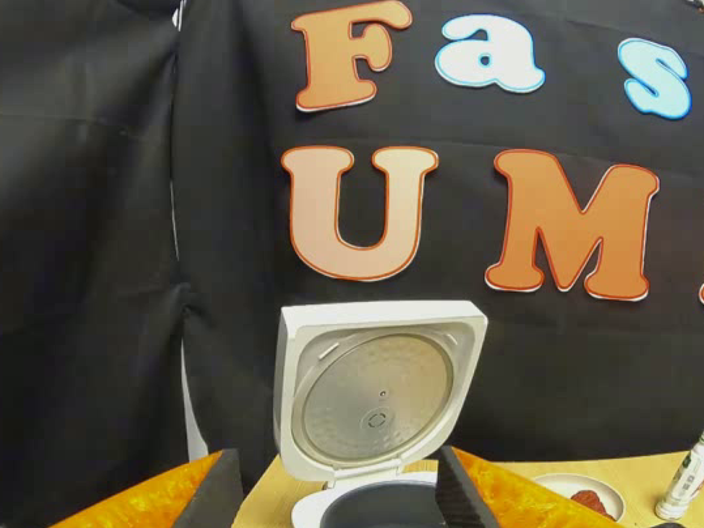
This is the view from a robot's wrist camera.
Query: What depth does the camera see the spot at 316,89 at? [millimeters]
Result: 843 millimeters
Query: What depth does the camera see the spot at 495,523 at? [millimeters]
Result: 89 millimeters
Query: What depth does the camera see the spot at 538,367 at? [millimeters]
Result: 783 millimeters
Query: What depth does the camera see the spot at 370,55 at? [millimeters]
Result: 811 millimeters
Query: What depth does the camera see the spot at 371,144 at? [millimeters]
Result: 827 millimeters
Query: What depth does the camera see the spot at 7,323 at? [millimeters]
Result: 486 millimeters
